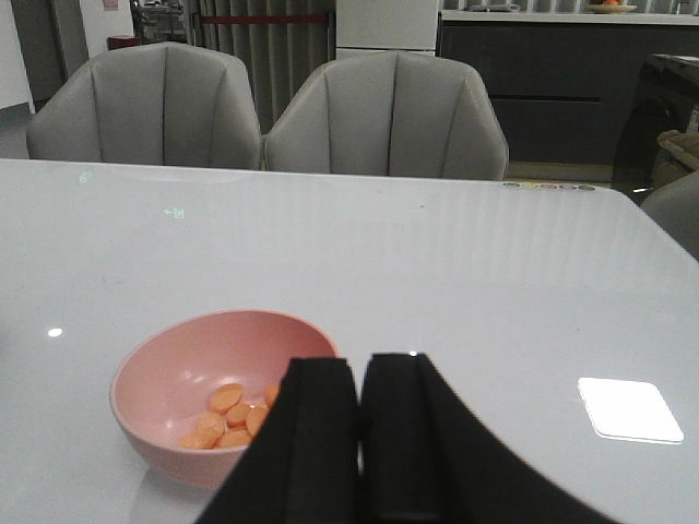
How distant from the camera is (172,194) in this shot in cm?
78.2

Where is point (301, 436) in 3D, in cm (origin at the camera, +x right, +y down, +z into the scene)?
(-0.7, 3.0, 8.7)

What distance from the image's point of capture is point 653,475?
33.1cm

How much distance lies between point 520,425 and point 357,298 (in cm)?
19.9

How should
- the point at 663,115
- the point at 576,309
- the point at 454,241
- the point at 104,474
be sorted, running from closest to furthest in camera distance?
the point at 104,474, the point at 576,309, the point at 454,241, the point at 663,115

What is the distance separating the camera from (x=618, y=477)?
0.329 meters

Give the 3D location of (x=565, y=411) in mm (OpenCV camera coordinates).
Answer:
(154, 114, 382)

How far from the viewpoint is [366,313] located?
1.621 feet

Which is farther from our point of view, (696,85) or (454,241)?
(696,85)

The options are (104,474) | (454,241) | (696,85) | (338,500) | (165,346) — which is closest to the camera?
(338,500)

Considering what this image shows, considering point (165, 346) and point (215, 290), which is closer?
point (165, 346)

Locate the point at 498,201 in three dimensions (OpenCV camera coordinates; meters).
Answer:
(0.218, -0.069, 0.770)

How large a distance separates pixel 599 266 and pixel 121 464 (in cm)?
50.0

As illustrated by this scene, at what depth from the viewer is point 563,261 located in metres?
0.600

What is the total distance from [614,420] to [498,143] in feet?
2.314

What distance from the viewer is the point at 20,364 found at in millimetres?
420

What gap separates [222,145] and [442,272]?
27.82 inches

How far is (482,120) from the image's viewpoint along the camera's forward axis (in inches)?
40.31

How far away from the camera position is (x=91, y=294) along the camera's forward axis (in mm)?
520

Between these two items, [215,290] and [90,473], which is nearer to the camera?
[90,473]

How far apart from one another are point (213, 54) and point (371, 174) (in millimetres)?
432

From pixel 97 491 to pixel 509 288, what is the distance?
0.395 meters

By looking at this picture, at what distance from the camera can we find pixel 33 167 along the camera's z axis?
2.940 ft
